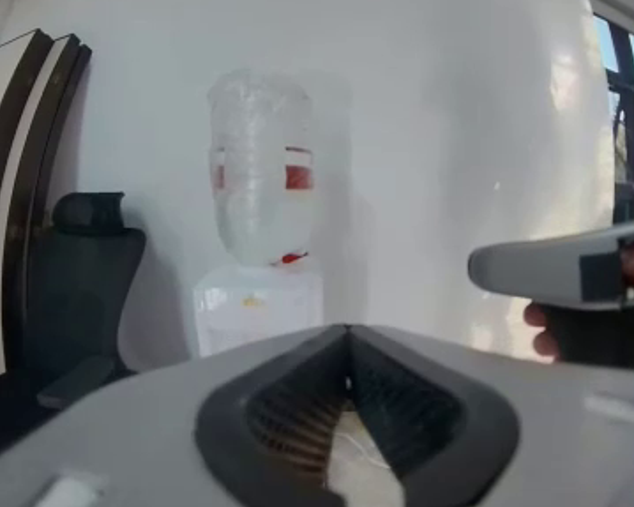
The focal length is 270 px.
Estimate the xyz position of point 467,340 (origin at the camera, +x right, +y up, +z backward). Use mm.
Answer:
(651, -406, -1087)

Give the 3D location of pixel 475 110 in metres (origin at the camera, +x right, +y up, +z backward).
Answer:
(0.645, 0.556, -0.862)

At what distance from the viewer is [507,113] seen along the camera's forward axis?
2.810 ft

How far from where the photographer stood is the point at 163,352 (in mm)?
1182

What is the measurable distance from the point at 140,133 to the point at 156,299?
0.722m

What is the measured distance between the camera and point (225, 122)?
54.5 cm

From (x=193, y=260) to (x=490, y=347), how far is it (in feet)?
4.441

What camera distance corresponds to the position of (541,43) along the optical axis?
0.756 meters

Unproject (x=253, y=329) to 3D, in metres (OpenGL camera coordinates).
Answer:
(-0.139, -0.169, -0.587)

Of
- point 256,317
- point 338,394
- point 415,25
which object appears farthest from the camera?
point 415,25

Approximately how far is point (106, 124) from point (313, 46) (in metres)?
0.982

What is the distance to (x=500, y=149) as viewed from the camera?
35.17 inches

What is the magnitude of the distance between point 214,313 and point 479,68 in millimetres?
1287

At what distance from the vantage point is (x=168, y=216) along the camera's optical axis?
3.358ft

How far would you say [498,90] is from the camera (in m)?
0.835

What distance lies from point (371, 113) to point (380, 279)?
2.105 feet

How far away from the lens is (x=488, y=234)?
3.199 feet

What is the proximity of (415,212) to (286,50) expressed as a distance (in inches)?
32.38

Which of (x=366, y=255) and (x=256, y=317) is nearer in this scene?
(x=256, y=317)

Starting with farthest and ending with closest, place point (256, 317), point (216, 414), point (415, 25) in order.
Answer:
1. point (415, 25)
2. point (256, 317)
3. point (216, 414)

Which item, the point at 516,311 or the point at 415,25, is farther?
the point at 516,311

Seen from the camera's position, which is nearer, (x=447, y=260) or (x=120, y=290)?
(x=120, y=290)

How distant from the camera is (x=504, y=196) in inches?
36.92
